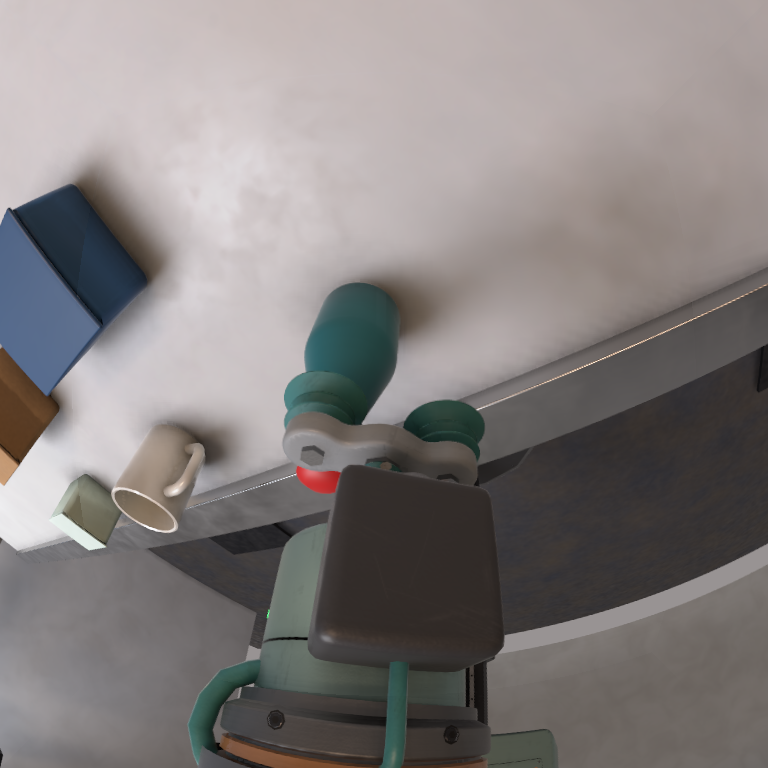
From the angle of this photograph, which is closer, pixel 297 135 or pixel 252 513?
pixel 297 135

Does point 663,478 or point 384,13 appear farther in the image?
point 663,478

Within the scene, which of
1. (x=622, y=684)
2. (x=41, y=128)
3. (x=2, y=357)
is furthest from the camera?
(x=622, y=684)

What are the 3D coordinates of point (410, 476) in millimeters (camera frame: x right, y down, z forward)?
(5, 18, 76)

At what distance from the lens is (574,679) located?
334.6 cm

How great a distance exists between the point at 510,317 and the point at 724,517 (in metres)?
3.082

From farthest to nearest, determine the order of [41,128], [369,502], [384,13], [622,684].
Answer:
[622,684] → [41,128] → [384,13] → [369,502]

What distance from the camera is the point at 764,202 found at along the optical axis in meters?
0.189

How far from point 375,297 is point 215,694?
238 mm

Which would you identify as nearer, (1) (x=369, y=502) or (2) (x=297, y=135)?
(1) (x=369, y=502)

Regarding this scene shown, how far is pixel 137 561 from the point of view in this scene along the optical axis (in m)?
2.643

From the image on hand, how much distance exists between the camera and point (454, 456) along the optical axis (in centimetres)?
13.2

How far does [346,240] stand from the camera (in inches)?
10.19

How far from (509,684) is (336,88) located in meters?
5.454

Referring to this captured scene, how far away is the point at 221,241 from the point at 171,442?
8.93 inches

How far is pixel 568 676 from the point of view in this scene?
3.414 metres

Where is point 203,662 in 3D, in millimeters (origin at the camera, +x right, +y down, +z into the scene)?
(-1613, 2488, 2680)

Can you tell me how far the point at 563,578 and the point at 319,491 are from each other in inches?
119.06

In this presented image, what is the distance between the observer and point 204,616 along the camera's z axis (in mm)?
2951

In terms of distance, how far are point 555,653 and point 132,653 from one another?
4494 millimetres

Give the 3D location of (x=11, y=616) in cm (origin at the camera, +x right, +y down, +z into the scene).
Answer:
(-252.6, 157.6, 149.3)

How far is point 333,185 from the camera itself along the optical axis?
234mm

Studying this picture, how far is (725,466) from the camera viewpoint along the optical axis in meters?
1.649
